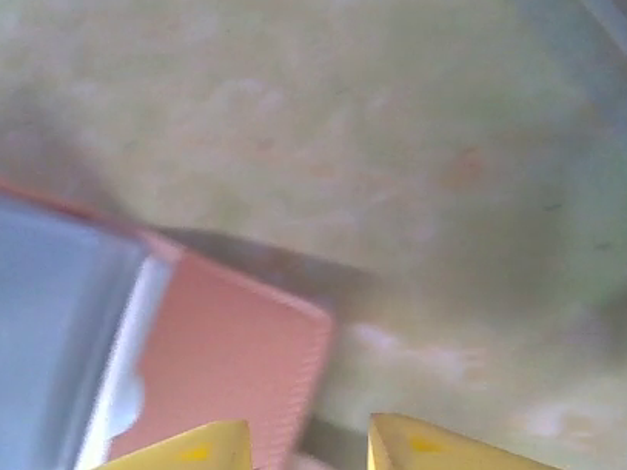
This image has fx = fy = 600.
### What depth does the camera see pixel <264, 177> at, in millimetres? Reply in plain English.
Roughly 200 mm.

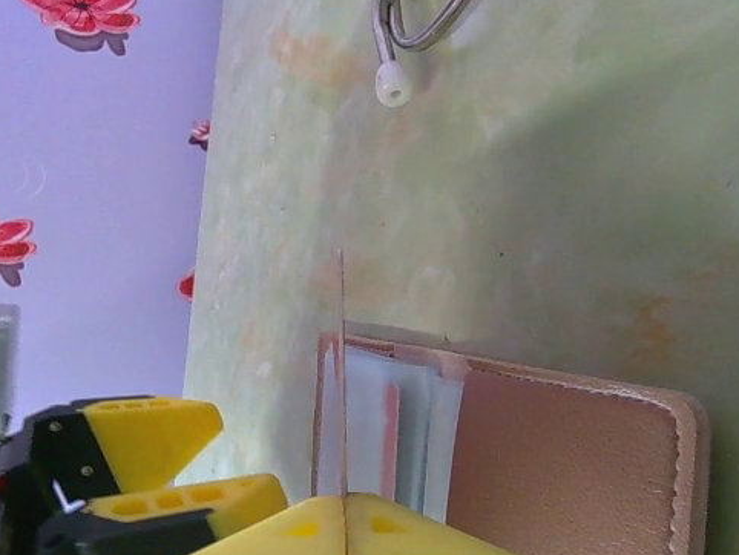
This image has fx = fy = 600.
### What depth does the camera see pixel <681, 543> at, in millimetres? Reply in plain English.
Roughly 93 mm.

